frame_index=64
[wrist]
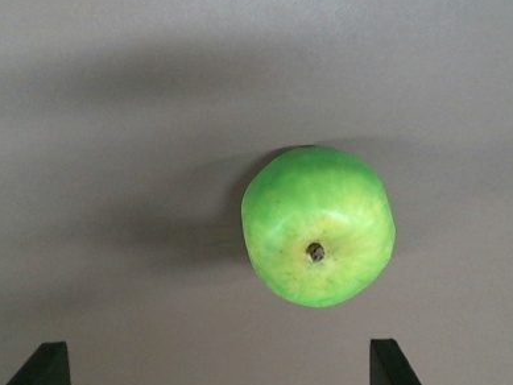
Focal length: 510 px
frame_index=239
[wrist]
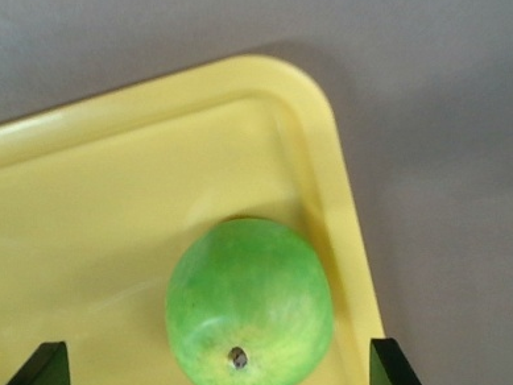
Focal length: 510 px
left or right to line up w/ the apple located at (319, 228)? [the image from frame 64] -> Right.
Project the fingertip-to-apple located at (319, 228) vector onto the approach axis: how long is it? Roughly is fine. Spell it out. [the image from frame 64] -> Three inches.
